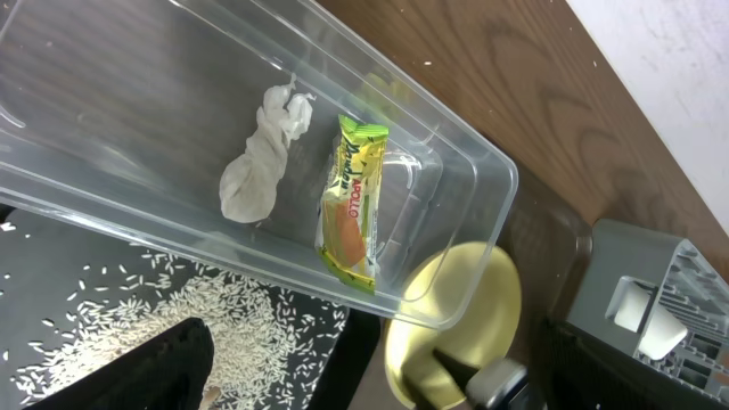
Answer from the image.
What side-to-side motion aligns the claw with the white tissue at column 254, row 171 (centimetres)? left: 7.5 centimetres
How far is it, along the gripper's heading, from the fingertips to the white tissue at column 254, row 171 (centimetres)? 16.1 centimetres
